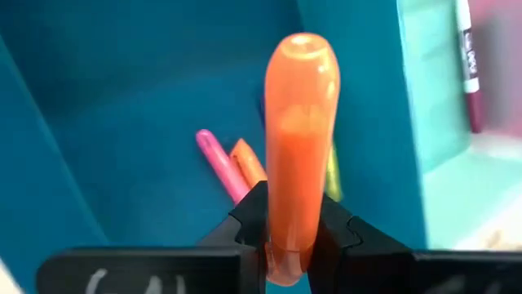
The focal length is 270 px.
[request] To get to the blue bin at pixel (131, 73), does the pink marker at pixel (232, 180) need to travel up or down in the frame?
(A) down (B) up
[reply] B
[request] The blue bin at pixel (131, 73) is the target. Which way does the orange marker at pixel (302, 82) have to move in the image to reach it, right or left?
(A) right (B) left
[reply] B
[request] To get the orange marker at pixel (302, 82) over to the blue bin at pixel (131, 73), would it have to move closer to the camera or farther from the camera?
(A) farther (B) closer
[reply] A
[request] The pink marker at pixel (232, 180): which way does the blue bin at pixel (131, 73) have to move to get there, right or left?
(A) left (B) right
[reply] B
